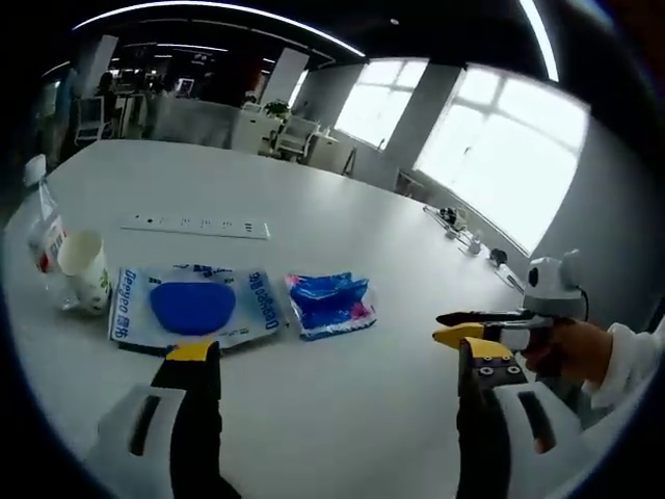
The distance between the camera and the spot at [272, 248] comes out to 14.8 in.
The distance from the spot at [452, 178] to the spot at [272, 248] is 92.8 in.
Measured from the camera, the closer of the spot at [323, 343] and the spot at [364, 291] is the spot at [323, 343].
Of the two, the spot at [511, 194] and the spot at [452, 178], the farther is the spot at [452, 178].
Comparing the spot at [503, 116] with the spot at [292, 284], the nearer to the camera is the spot at [292, 284].
